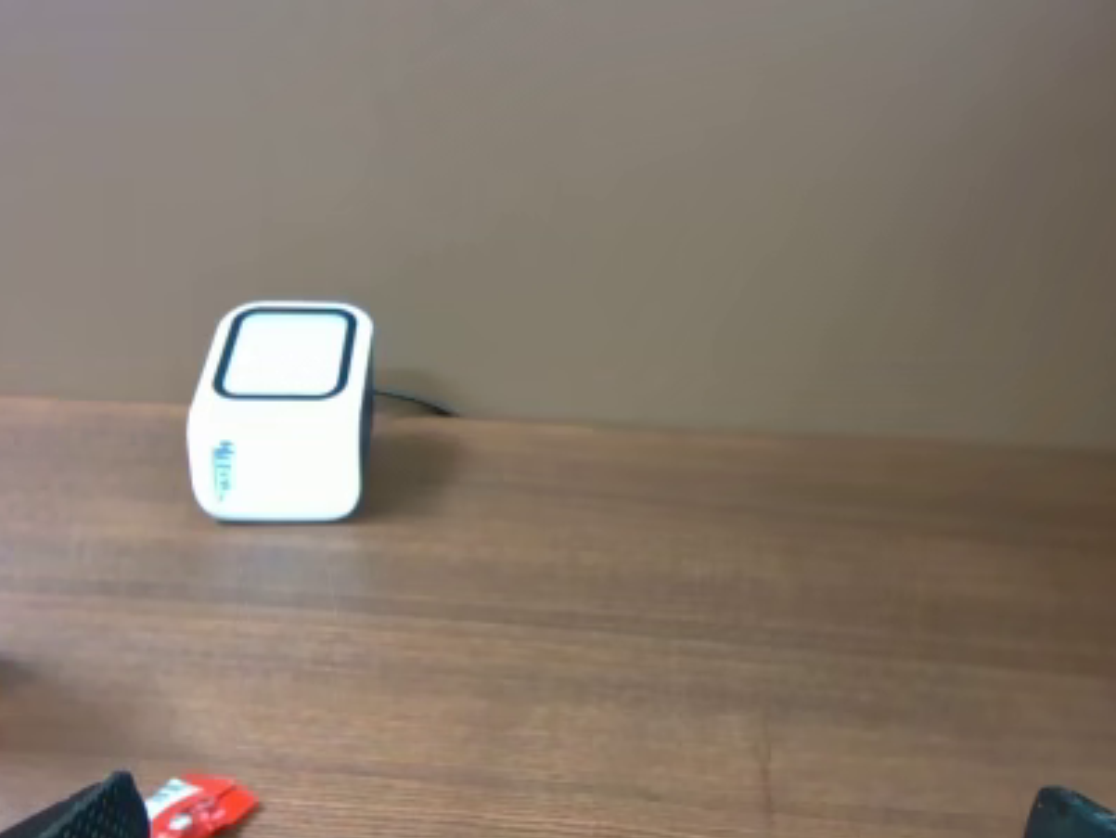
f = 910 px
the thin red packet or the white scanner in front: thin red packet
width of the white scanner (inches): 3.7
